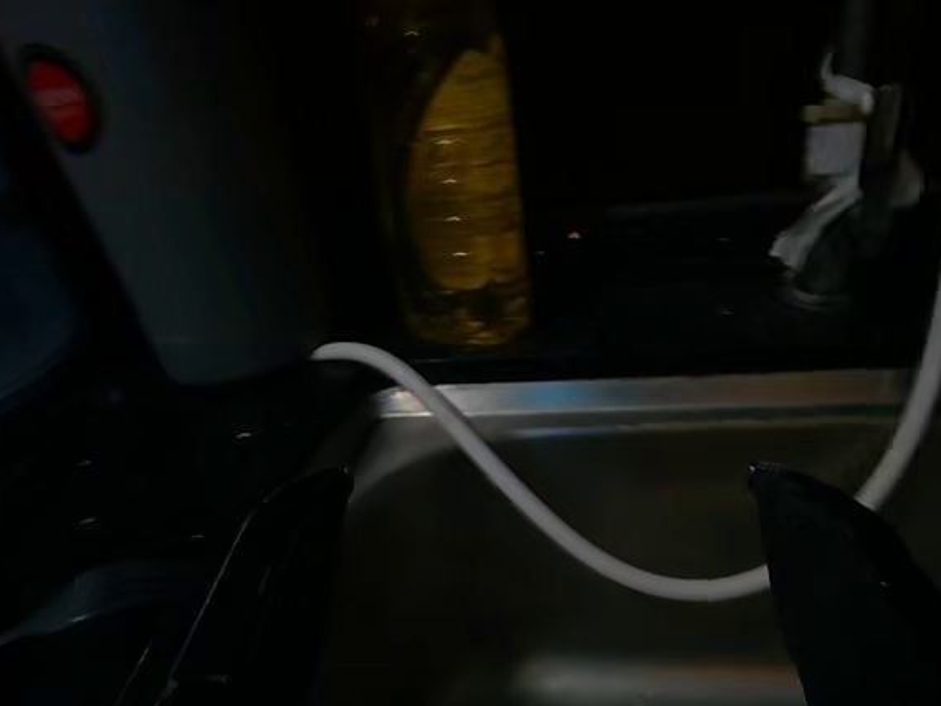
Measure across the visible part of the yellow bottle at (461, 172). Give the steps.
Real size ≈ 7.8 cm
Opposite edges: (385, 181), (515, 167)
Size in the image = √((515 - 385)² + (181 - 167)²) = 131 px
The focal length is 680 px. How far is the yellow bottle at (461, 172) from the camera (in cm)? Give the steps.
Distance = focal length × real size / size in the image = 680 × 7.8 / 131 = 40.5 cm
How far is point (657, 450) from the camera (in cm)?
37.2
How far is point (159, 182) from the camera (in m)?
0.345
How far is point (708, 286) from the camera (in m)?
0.426
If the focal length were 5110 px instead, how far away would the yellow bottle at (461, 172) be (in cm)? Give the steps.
Distance = focal length × real size / size in the image = 5110 × 7.8 / 131 = 304.3 cm
